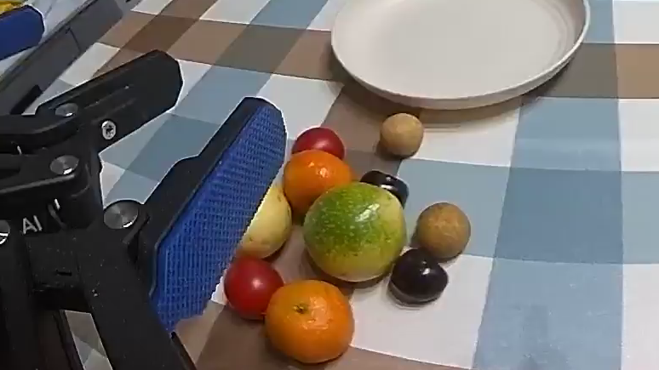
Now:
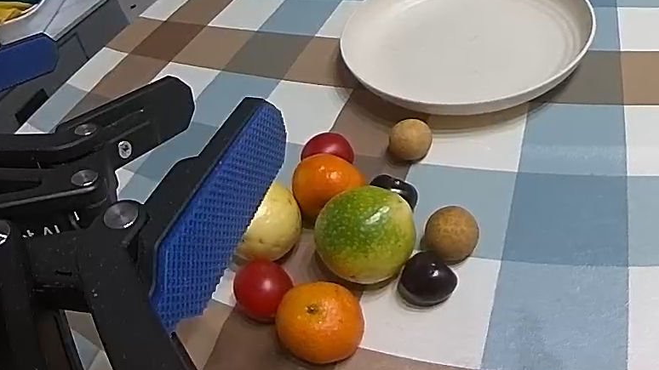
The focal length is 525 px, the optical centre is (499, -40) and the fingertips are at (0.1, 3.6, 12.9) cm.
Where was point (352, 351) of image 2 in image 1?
[342, 350]
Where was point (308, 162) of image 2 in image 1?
[298, 157]
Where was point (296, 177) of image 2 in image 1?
[286, 173]
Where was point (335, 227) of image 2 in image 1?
[323, 225]
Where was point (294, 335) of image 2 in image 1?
[283, 334]
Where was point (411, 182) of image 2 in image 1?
[402, 178]
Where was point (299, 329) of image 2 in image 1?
[289, 329]
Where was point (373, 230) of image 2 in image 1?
[362, 227]
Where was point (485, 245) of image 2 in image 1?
[477, 242]
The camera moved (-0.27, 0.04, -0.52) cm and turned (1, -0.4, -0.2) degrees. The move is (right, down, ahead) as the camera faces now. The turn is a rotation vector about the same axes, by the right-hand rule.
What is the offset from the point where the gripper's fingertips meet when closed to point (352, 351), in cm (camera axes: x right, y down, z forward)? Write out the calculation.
In image 1: (342, 350)
Lens distortion: too large to triangulate
Depth ≈ 17.0 cm
Right of the camera ≈ -6.3 cm
Down from the camera ≈ 16.7 cm
From the fingertips = (right, down, depth) − fingertips = (-6.3, 16.7, 17.0) − (0.1, 3.6, 12.9) = (-6.4, 13.1, 4.1) cm
Between the fingers? no
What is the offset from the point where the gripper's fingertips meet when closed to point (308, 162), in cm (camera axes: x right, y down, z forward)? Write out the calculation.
In image 1: (298, 157)
Lens distortion: too large to triangulate
Depth ≈ 24.0 cm
Right of the camera ≈ -9.7 cm
Down from the camera ≈ 10.3 cm
From the fingertips = (right, down, depth) − fingertips = (-9.7, 10.3, 24.0) − (0.1, 3.6, 12.9) = (-9.8, 6.7, 11.1) cm
Between the fingers? no
